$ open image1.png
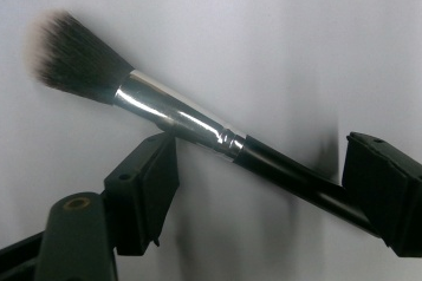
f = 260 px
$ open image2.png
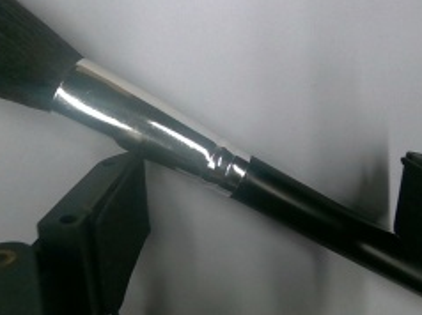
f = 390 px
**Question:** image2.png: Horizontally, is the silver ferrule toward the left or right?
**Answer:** left

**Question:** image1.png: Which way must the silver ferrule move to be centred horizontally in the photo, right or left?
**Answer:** right

